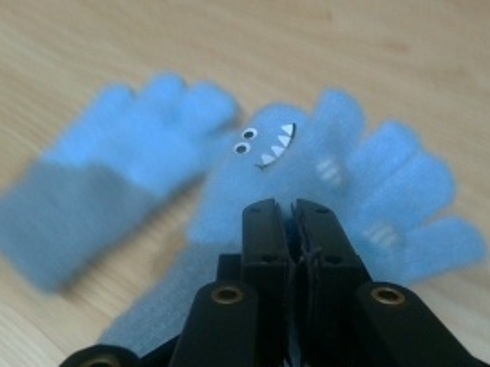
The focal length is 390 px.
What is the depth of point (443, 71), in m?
0.22
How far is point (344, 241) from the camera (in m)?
0.09
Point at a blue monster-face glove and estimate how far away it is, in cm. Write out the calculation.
Location: (143, 140)
Endpoints: (11, 263), (206, 82)
Apparent size = sqrt((206 - 11)^2 + (263 - 82)^2) = 266 px
Real size: about 13.1 cm
Distance from the camera = focal length * real size / apparent size = 390 * 13.1 / 266 = 19.2 cm
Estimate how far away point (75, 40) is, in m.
0.24
